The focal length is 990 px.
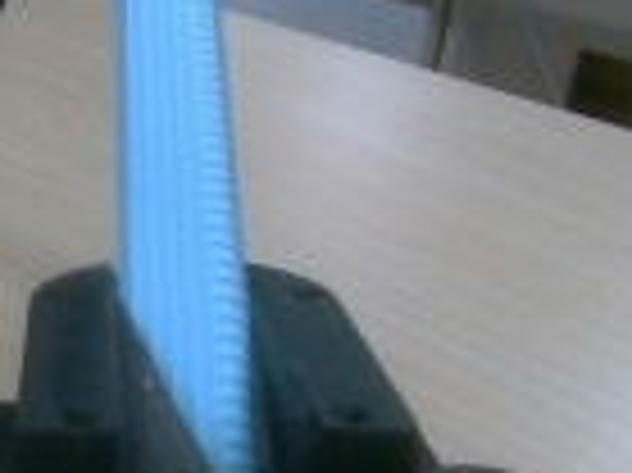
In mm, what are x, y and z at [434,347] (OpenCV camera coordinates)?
(35, 36, 328)

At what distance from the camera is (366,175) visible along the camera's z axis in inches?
17.24

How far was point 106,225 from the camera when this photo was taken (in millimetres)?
372

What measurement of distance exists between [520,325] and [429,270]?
1.57 inches

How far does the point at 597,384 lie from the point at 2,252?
0.200 meters

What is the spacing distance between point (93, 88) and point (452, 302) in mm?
229

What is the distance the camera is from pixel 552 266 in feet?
1.273

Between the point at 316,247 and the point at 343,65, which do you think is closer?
the point at 316,247

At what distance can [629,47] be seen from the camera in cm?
166.0

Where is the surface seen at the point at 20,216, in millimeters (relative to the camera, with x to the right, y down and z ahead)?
(-113, -8, 368)

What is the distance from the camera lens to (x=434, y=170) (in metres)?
0.453

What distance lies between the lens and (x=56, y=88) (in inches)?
19.12

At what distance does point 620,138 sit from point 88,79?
0.257 meters

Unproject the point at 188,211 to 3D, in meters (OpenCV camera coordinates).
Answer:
(-0.011, -0.002, 0.083)

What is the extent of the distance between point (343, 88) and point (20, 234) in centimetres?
22.3

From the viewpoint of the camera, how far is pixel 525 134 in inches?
19.69

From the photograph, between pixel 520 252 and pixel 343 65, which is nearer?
pixel 520 252

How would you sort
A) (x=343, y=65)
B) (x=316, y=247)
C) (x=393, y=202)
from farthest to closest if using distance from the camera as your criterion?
(x=343, y=65) → (x=393, y=202) → (x=316, y=247)

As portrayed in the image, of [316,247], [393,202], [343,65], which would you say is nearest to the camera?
[316,247]

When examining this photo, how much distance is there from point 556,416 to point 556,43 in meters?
1.489

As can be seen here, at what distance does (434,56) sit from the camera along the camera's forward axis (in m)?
1.822

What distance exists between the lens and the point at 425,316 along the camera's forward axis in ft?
1.129
